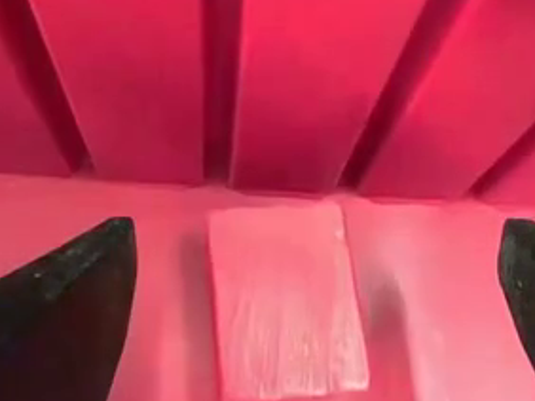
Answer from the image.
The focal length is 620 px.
**How wide is the small red block where the fingers would close on it?
[a] 2.0 inches
[b] 0.7 inches
[c] 1.2 inches
[d] 0.4 inches**
[c] 1.2 inches

**What is the distance between the camera and the small red block?
[a] 17.1 inches
[b] 5.0 inches
[c] 7.5 inches
[d] 11.3 inches**
[b] 5.0 inches

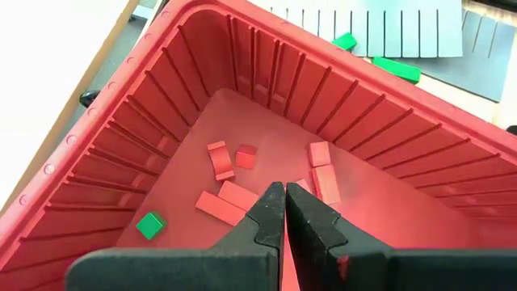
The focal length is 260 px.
**What is the distance between the camera and the green block located at (405, 71)?
[a] 28.7 inches
[b] 19.3 inches**
[b] 19.3 inches

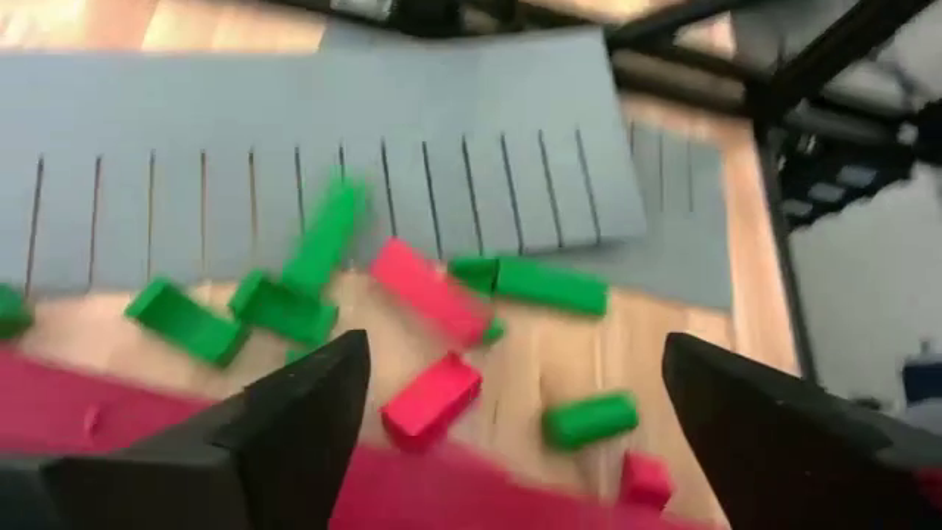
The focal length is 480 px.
**What is the distance between the camera and the shorter red block located at (423, 410)?
[a] 5.7 inches
[b] 11.6 inches
[c] 23.7 inches
[d] 2.8 inches**
[b] 11.6 inches

